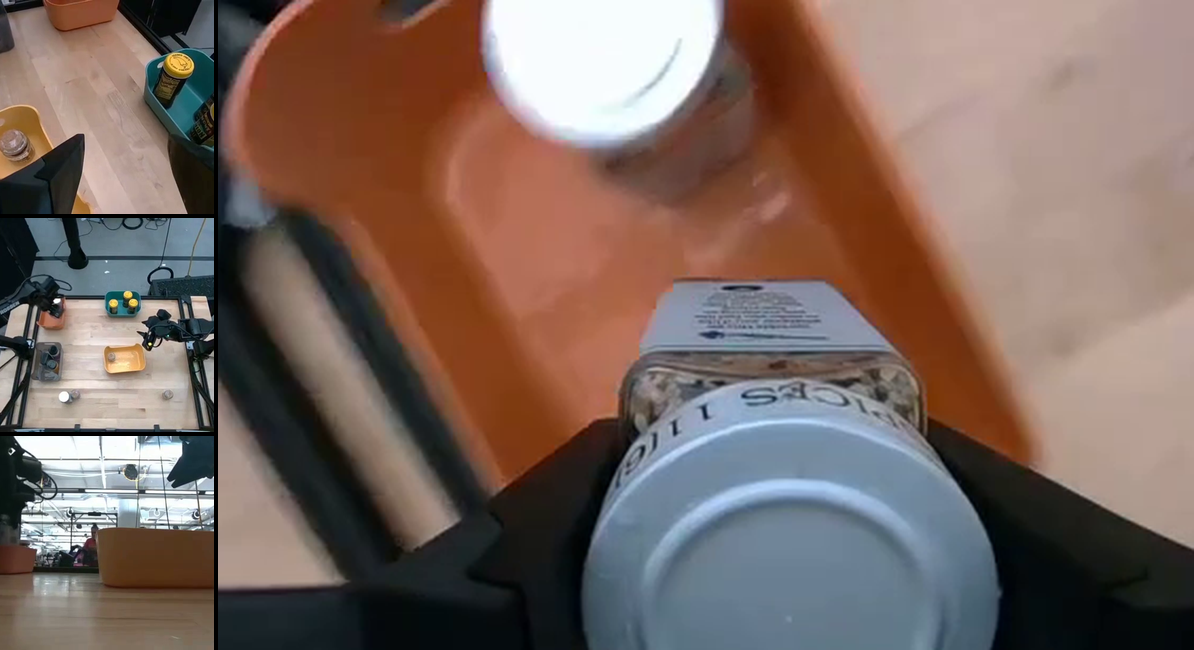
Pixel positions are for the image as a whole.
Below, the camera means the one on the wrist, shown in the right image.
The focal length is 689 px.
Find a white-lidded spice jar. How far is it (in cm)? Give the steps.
Pixel: (786, 568)
Opposite edges: (604, 498), (966, 498)
Span in pixels = 966 − 604 = 362 px
Real span ≈ 3.6 cm
Distance = focal length × real span / span in pixels = 689 × 3.6 / 362 = 6.9 cm
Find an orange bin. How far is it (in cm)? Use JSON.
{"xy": [470, 195], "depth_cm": 24.5}
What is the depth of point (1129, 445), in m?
0.23
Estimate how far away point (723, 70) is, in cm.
14.8
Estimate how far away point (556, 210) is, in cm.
24.3
